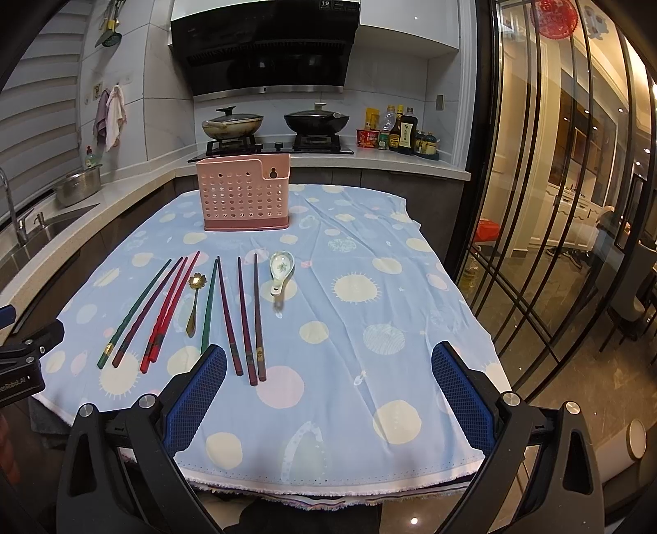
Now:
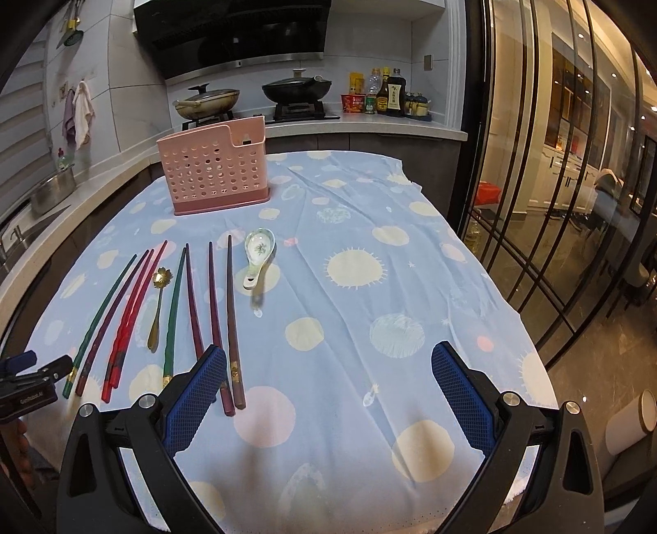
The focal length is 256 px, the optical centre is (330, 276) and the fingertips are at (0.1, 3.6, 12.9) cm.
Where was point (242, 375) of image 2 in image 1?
[264, 357]
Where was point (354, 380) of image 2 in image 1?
[349, 367]
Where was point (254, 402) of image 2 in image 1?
[273, 376]
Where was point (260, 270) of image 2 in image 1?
[282, 283]
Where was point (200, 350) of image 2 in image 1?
[231, 338]
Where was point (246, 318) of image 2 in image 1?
[270, 317]
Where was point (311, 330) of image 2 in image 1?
[320, 330]
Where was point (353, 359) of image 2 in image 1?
[350, 352]
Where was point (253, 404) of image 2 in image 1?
[273, 378]
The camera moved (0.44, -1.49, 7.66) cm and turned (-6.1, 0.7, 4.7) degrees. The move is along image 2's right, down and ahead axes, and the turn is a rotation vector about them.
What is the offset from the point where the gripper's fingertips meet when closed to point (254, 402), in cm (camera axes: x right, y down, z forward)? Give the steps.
Match in image 1: (273, 376)
Lens distortion: too large to triangulate
Depth by eye ≈ 16.6 cm
Right of the camera ≈ -5.6 cm
Down from the camera ≈ 9.3 cm
From the fingertips = (right, down, depth) - fingertips = (-5.6, 9.3, 16.6) - (0.1, 3.6, 12.9) = (-5.7, 5.7, 3.7) cm
Between the fingers? no
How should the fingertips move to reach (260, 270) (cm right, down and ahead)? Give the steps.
Match in image 1: (282, 283)
Lens distortion: too large to triangulate
Depth by eye ≈ 27.8 cm
Right of the camera ≈ -7.8 cm
Down from the camera ≈ -0.6 cm
From the fingertips = (right, down, depth) - fingertips = (-7.8, -0.6, 27.8) - (0.1, 3.6, 12.9) = (-7.9, -4.2, 14.9) cm
Between the fingers? no
